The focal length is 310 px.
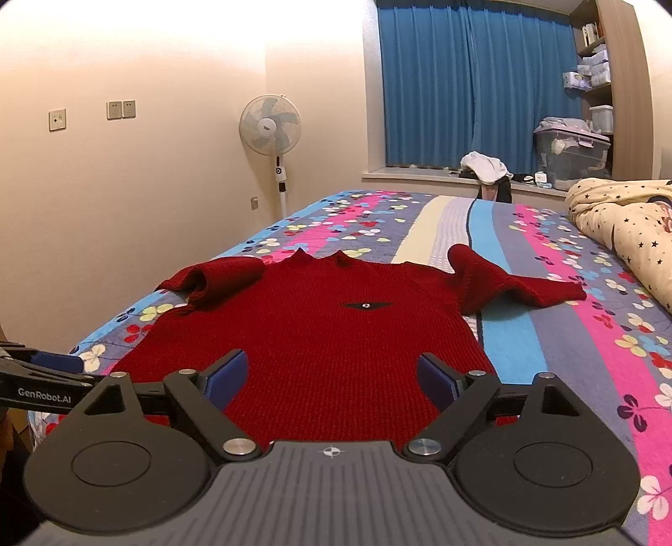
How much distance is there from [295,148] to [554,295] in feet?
6.941

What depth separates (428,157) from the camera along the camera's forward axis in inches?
99.19

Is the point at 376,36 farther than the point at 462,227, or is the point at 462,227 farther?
the point at 376,36

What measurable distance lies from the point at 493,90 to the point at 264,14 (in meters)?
2.001

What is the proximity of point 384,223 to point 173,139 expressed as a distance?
1.248m

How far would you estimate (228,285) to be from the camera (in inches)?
21.51

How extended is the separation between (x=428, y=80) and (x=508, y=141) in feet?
2.849

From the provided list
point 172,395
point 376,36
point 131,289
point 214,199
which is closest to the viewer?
point 172,395

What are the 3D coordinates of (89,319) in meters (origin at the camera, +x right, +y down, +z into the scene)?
(-1.092, 0.171, 1.100)

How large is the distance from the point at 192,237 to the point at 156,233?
0.921ft

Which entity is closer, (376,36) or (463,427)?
(463,427)

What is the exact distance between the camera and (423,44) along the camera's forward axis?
6.879ft

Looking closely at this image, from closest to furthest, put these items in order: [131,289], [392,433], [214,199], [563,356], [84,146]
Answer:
[392,433] → [563,356] → [84,146] → [131,289] → [214,199]

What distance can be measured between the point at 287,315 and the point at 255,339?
7.8 cm

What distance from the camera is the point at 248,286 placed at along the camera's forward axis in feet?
1.977

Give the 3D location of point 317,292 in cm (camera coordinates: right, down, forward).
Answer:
(-2.7, 2.0, 57.0)

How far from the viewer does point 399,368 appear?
1.212ft

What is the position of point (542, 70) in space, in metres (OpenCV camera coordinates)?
(1.809, -1.814, 1.789)

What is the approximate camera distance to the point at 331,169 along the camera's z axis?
2.232 m

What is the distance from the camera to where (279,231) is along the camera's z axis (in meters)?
1.001

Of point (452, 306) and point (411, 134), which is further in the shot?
point (411, 134)

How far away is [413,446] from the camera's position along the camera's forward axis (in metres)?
0.058

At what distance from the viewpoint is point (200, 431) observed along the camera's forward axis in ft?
0.202
